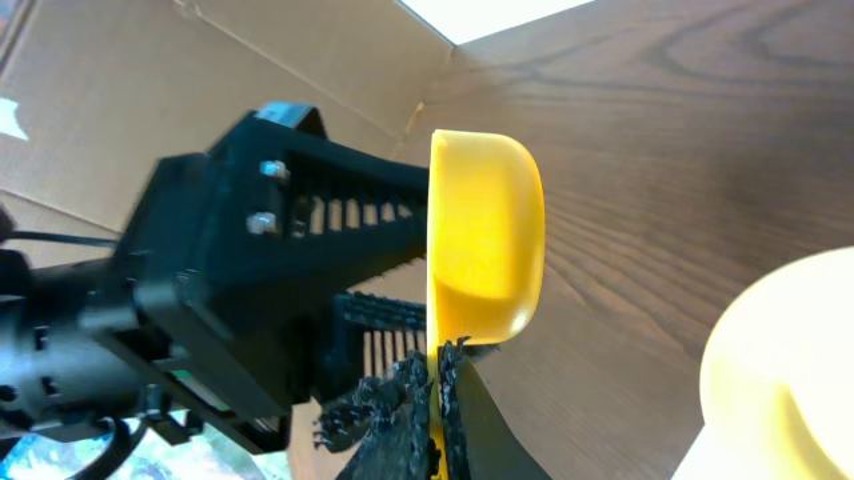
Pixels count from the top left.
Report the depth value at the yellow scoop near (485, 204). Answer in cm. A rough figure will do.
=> The camera sees the yellow scoop near (485, 204) at a depth of 11 centimetres.
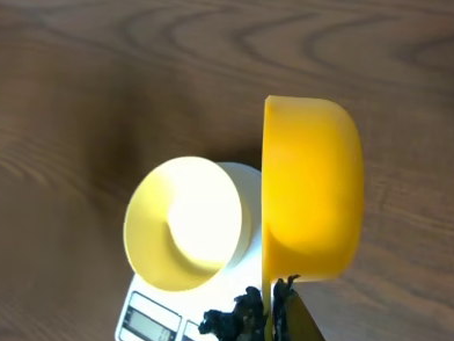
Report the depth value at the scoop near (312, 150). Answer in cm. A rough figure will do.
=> The camera sees the scoop near (312, 150) at a depth of 10 centimetres.
